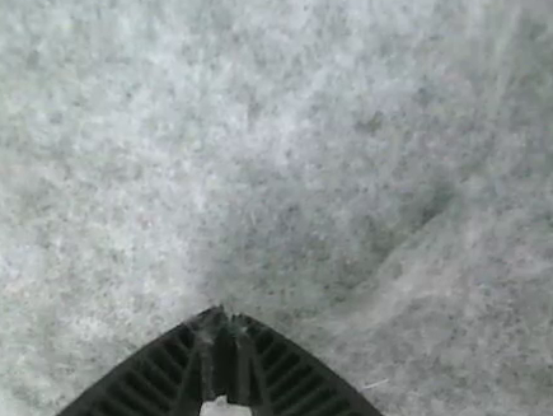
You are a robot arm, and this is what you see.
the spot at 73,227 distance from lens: 11.4 cm.
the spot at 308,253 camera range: 11.8 cm.
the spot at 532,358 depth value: 12.4 cm.
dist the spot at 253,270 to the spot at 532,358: 6.4 cm.
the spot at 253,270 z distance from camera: 11.8 cm.
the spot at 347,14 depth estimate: 10.8 cm.
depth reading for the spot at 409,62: 11.0 cm.
